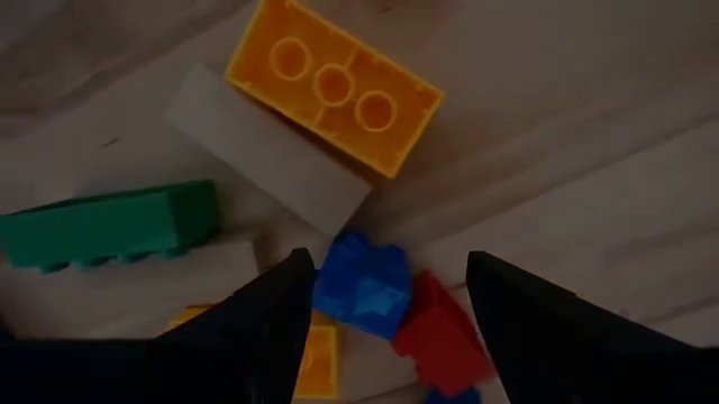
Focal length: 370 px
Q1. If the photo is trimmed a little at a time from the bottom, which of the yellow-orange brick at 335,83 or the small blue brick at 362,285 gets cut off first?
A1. The small blue brick

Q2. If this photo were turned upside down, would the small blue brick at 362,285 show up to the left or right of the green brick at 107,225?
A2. Left

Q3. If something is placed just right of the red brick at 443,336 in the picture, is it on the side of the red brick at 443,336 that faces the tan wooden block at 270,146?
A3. No

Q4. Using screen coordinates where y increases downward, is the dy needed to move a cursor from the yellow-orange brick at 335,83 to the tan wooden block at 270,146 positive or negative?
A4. Positive

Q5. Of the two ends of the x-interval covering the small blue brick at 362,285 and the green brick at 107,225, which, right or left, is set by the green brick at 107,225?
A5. Left

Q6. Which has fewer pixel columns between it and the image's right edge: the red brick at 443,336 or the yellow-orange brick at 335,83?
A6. The red brick

